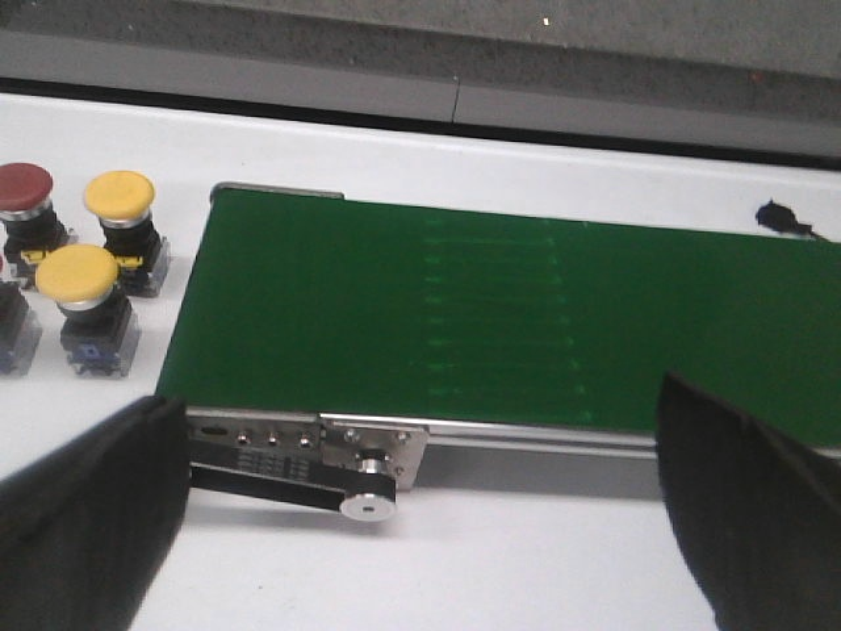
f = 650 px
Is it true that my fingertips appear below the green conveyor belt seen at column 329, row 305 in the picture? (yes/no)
Yes.

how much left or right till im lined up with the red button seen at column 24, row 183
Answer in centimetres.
Should be 22.2 cm left.

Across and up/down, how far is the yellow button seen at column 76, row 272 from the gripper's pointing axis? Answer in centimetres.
In the gripper frame, pointing the fingers straight at the yellow button seen at column 76, row 272 calls for a shift of 17.4 cm left and 3.8 cm down.

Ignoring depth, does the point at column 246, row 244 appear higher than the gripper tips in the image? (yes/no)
Yes.

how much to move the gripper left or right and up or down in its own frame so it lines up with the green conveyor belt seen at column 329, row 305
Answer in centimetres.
Move the gripper 4.6 cm left and 5.9 cm down.

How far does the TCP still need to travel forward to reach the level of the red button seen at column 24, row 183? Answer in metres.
It's 0.276 m.

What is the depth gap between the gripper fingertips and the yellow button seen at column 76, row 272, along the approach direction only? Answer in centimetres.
Roughly 22.3 cm.

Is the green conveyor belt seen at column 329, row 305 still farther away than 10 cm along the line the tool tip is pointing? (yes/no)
yes

